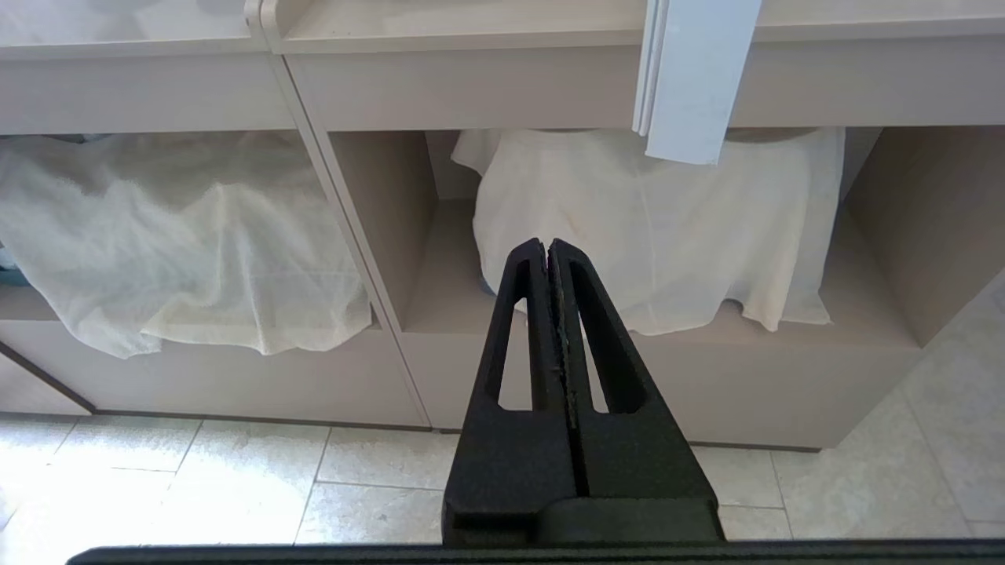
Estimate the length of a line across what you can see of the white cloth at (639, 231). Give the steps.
True size ≈ 52.6 cm
Edges: (474, 233), (830, 230)
Apparent size = √((830 - 474)² + (233 - 230)²) = 356 px
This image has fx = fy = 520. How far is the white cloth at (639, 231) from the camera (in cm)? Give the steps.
Distance = focal length × true size / apparent size = 520 × 52.6 / 356 = 76.8 cm
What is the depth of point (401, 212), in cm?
83.2
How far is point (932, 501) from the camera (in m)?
1.01
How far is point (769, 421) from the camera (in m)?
0.99
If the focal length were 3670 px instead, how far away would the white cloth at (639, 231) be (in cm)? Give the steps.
Distance = focal length × true size / apparent size = 3670 × 52.6 / 356 = 542.3 cm
